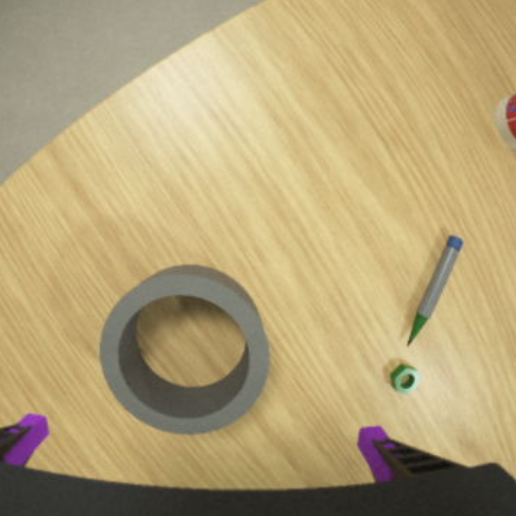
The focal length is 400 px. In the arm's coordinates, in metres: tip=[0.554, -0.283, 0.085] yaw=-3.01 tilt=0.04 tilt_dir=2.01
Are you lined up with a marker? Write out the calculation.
Marker: at (435, 285)
Spot straight below the gripper: (214, 322)
Error right in the picture ≈ 0.154 m
Error up in the picture ≈ 0.029 m
Picture right, in the arm's axes = (cos(yaw), sin(yaw)) = (cos(-3.01), sin(-3.01)) = (-0.991, -0.131)
Picture up, in the arm's axes = (-sin(yaw), cos(yaw)) = (0.131, -0.991)
Move = error right * picture right + error up * picture up = 0.154 * (-0.991, -0.131) + 0.029 * (0.131, -0.991) = (-0.149, -0.049) m
New position = tip + move = (0.554, -0.283) + (-0.149, -0.049) = (0.405, -0.332) m
Length of the move = sqrt((-0.149)^2 + (-0.049)^2) = 0.157 m
Lined up (within 0.02 m)? 0.157 >= 0.02, so no
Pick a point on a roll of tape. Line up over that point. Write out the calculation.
Roll of tape: at (165, 395)
Spot straight below the gripper: (214, 322)
Error right in the picture ≈ -0.031 m
Error up in the picture ≈ -0.045 m
Picture right, in the arm's axes = (cos(yaw), sin(yaw)) = (cos(-3.01), sin(-3.01)) = (-0.991, -0.131)
Picture up, in the arm's axes = (-sin(yaw), cos(yaw)) = (0.131, -0.991)
Move = error right * picture right + error up * picture up = -0.031 * (-0.991, -0.131) + (-0.045) * (0.131, -0.991) = (0.025, 0.049) m
New position = tip + move = (0.554, -0.283) + (0.025, 0.049) = (0.579, -0.234) m
Length of the move = sqrt(0.025^2 + 0.049^2) = 0.055 m
Lined up already (within 0.02 m)? 0.055 >= 0.02, so no
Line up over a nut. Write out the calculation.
Nut: at (409, 382)
Spot straight below the gripper: (214, 322)
Error right in the picture ≈ 0.145 m
Error up in the picture ≈ -0.045 m
Picture right, in the arm's axes = (cos(yaw), sin(yaw)) = (cos(-3.01), sin(-3.01)) = (-0.991, -0.131)
Picture up, in the arm's axes = (-sin(yaw), cos(yaw)) = (0.131, -0.991)
Move = error right * picture right + error up * picture up = 0.145 * (-0.991, -0.131) + (-0.045) * (0.131, -0.991) = (-0.150, 0.026) m
New position = tip + move = (0.554, -0.283) + (-0.150, 0.026) = (0.404, -0.257) m
Length of the move = sqrt((-0.150)^2 + 0.026^2) = 0.152 m
Lined up already (within 0.02 m)? 0.152 >= 0.02, so no
